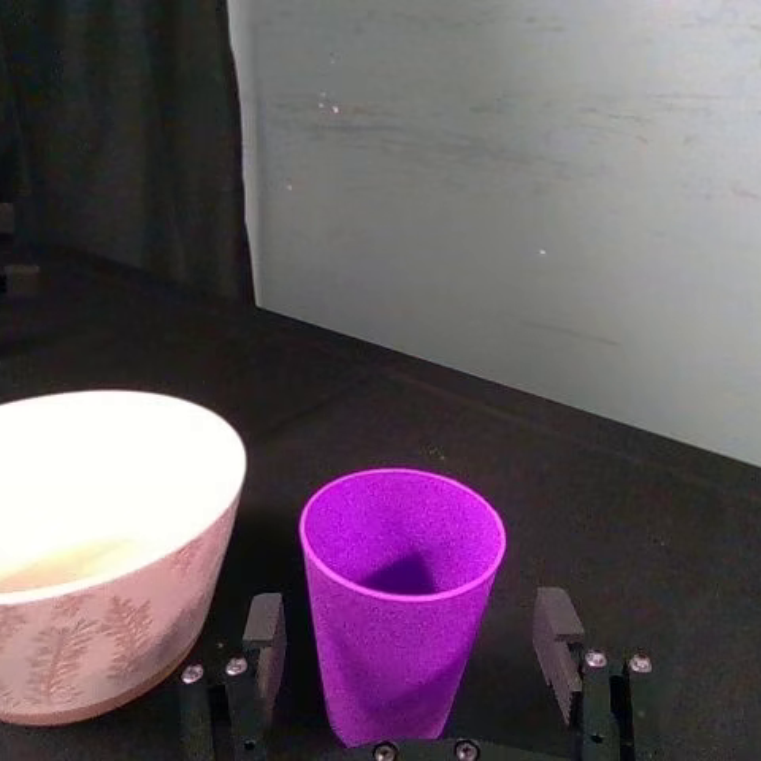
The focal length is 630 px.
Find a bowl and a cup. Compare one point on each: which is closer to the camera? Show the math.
Bowl: pixel (45, 535), depth: about 27.6 cm
Cup: pixel (405, 546), depth: about 23.0 cm
Comparison: 23.0 < 27.6
Answer: cup
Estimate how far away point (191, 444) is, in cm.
27.1
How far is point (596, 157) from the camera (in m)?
0.680
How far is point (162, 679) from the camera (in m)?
0.230
